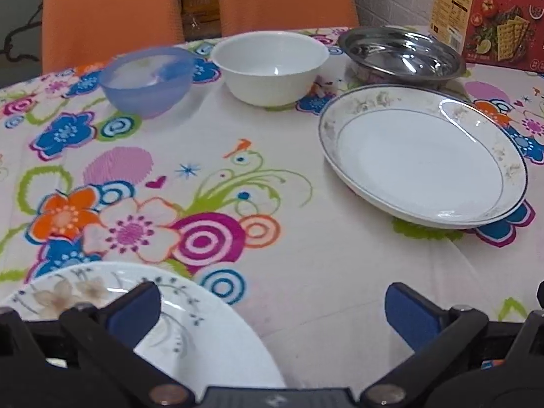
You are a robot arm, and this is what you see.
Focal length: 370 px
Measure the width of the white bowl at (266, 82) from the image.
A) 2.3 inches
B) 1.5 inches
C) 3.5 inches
C)
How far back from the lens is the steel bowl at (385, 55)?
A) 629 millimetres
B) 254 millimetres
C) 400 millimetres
C)
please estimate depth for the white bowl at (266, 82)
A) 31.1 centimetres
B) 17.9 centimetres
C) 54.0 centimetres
A)
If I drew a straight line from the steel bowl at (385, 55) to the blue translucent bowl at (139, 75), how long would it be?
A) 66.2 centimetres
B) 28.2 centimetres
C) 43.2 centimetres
B)
